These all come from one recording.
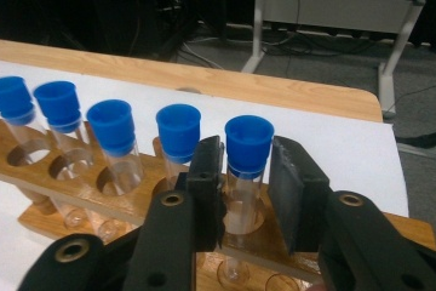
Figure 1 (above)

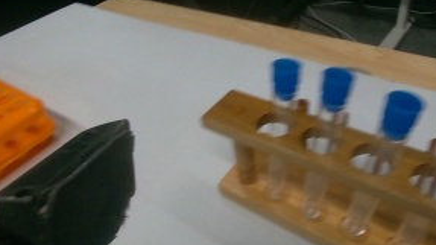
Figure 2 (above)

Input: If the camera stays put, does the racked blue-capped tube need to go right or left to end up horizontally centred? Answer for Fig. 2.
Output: Left
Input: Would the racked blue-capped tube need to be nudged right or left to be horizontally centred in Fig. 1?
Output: Right
